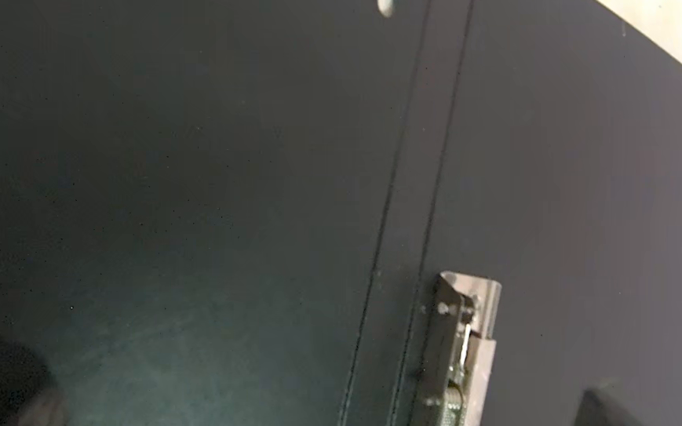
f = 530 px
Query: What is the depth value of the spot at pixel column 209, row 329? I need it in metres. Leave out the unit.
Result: 0.120
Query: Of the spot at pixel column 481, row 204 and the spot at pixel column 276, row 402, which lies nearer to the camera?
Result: spot at pixel column 276, row 402
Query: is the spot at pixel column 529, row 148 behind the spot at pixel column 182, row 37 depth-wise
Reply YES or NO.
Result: YES
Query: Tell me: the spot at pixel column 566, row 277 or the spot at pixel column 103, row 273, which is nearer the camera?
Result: spot at pixel column 103, row 273
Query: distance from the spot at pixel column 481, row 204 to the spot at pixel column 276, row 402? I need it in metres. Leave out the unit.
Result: 0.087
